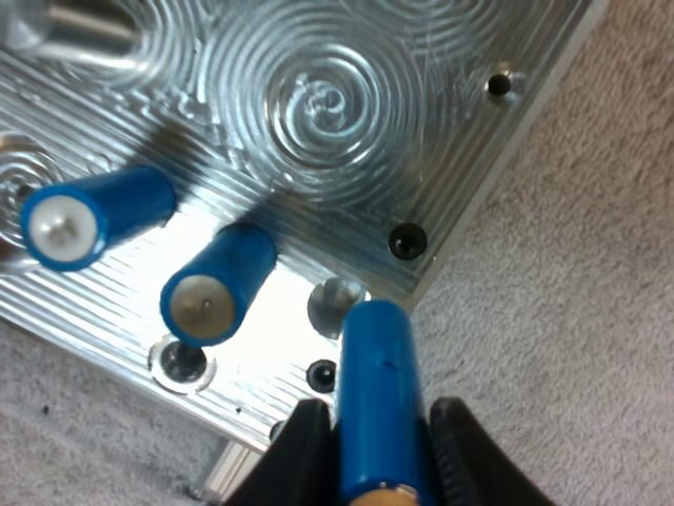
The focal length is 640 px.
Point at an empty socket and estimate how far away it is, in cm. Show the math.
Pixel: (335, 302)
Opposite edges: (315, 329), (347, 279)
Size in the image = √((347 - 315)² + (329 - 279)²) = 59 px
Actual size ≈ 1.7 cm
Depth = focal length × actual size / size in the image = 640 × 1.7 / 59 = 18.4 cm
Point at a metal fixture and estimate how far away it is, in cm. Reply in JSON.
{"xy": [328, 95], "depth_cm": 16.7}
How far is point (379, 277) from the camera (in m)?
0.178
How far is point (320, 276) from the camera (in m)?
0.178
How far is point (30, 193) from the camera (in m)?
0.176
